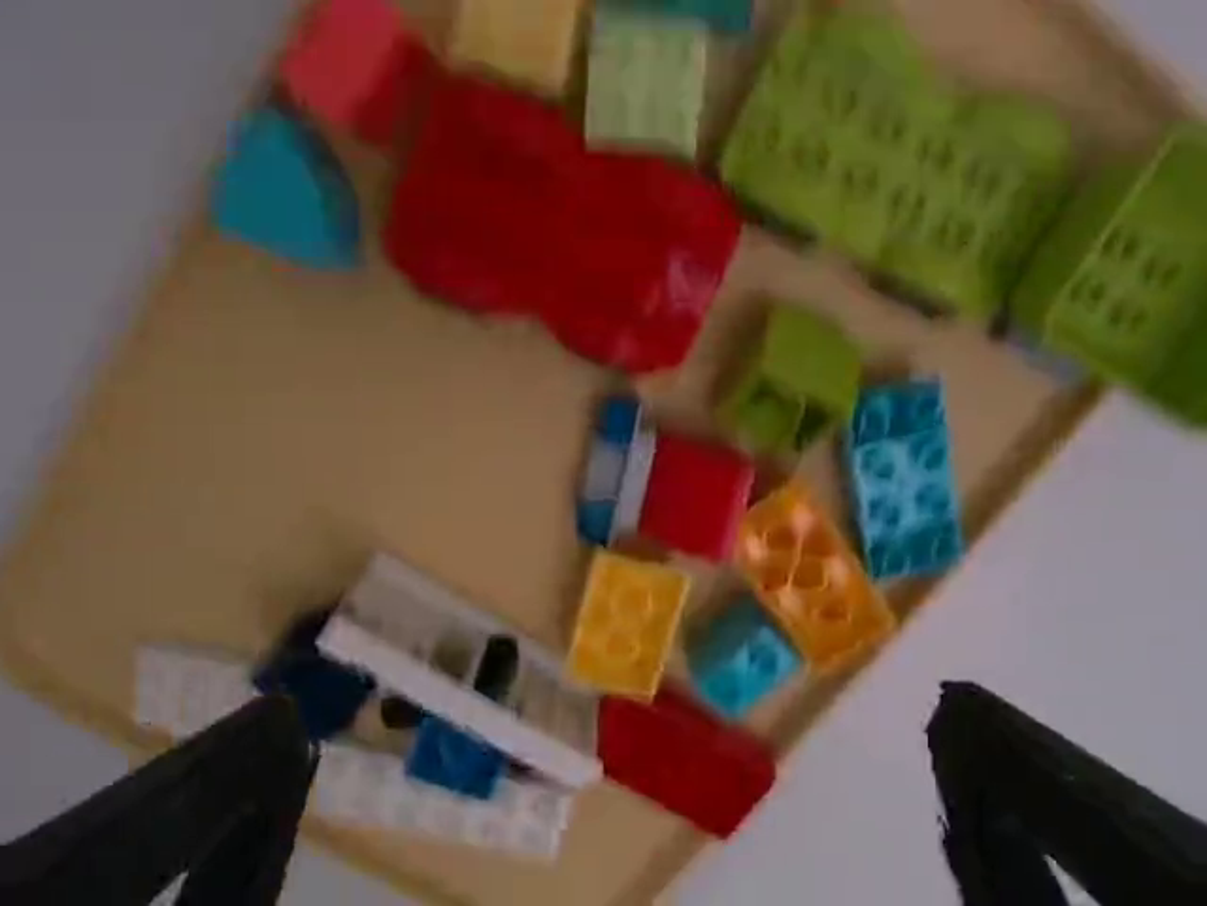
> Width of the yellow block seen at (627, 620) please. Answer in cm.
3.3
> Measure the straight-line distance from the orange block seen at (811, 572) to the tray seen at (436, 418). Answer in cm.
13.5
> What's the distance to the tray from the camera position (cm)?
24.7
